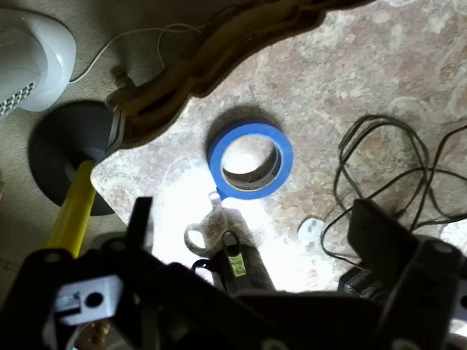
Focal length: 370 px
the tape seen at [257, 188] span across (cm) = 10.6
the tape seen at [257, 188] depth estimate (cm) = 48.5
